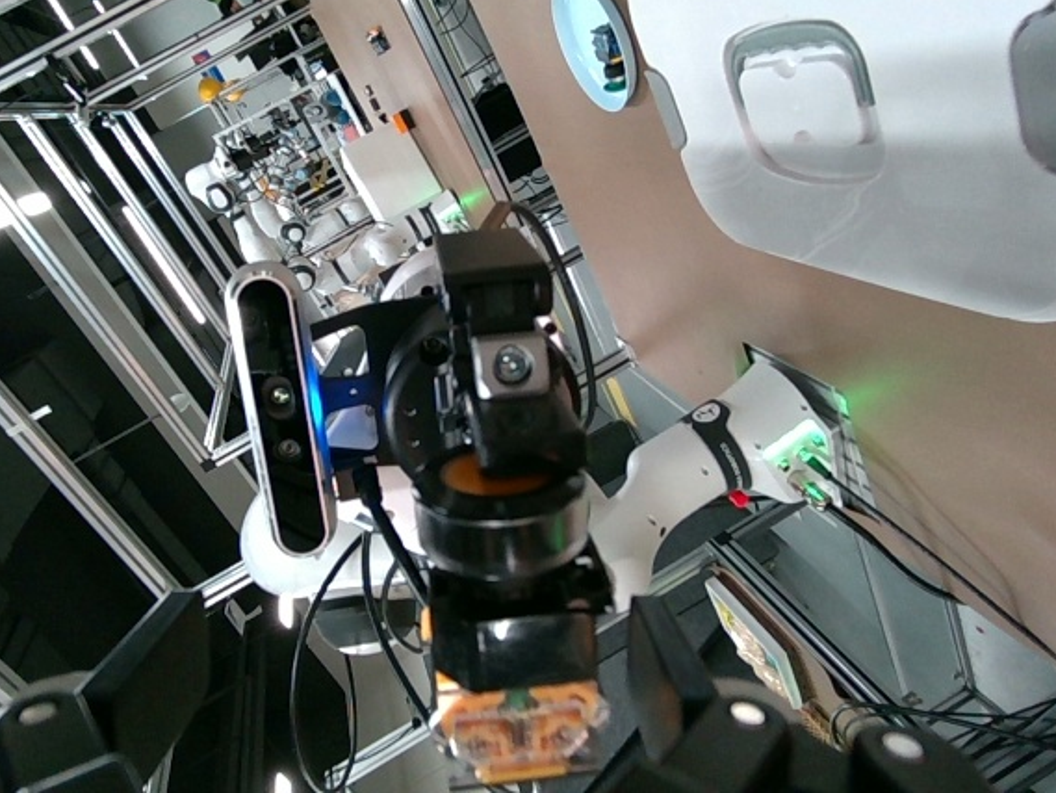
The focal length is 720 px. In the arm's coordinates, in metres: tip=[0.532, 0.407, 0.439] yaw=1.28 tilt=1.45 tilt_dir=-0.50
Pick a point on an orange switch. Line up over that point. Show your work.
Orange switch: pixel (522, 727)
Spot straight below the gripper: right of the image
Error right in the image ~ 0.047 m (measured in the arm's xy plane; from this camera angle, the point appears left of the landing spot)
Error up in the image ~ -0.037 m
Image right, in the arm's axes = (cos(yaw), sin(yaw)) = (cos(1.28), sin(1.28)) = (0.287, 0.958)
Image up, in the arm's axes = (-sin(yaw), cos(yaw)) = (-0.958, 0.287)
Move = error right * image right + error up * image up = 0.047 * (0.287, 0.958) + (-0.037) * (-0.958, 0.287) = (0.049, 0.034) m
Goal = tip + move = (0.532, 0.407) + (0.049, 0.034) = (0.581, 0.441) m
Length of the move = sqrt(0.049**2 + 0.034**2) = 0.060 m
Already lined up (within 0.02 m)? 0.060 >= 0.02, so no
